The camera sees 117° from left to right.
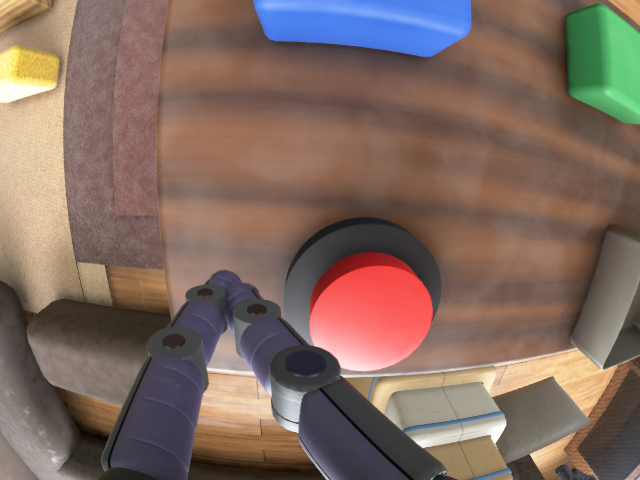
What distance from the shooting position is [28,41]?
26.84 inches

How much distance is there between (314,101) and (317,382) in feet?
0.537

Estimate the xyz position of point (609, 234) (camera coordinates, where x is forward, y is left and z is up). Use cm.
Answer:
(21.3, -28.3, 0.5)

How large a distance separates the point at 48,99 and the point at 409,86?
131.3 centimetres

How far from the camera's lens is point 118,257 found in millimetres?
991

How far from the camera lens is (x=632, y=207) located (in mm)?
216

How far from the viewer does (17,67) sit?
534 mm

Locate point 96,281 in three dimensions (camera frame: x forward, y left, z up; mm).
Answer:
(1018, 891, -165)

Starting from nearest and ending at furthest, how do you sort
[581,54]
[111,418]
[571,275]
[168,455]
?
[168,455] → [581,54] → [571,275] → [111,418]

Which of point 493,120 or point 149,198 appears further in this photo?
point 149,198

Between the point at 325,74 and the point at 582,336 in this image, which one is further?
the point at 582,336

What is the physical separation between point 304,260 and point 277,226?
3.1 cm

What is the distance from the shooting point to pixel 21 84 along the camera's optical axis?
58.5cm

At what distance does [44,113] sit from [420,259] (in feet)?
4.466

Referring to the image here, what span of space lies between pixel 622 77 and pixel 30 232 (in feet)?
5.468

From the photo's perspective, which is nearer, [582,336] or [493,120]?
[493,120]

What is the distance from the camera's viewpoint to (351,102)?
0.600ft

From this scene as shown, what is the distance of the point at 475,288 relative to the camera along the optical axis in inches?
8.99

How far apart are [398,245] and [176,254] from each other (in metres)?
0.153

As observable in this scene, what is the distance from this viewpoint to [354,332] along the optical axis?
17.8 centimetres

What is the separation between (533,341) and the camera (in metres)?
0.253

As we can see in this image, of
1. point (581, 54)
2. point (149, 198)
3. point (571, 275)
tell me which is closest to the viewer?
point (581, 54)

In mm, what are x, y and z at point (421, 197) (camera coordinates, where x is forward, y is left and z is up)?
(204, -69, 29)
